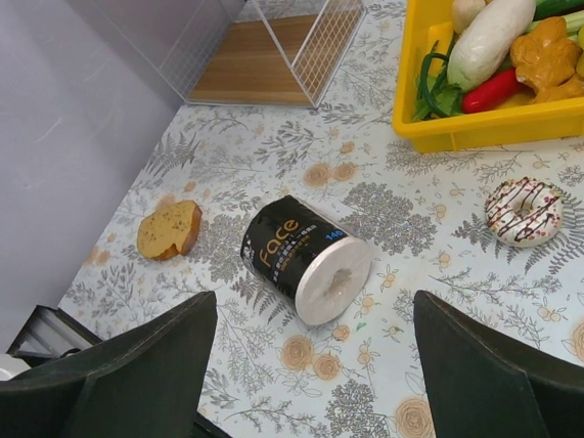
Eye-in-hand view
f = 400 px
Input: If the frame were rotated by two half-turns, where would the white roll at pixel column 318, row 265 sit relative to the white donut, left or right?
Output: left
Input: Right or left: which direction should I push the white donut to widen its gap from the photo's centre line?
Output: right
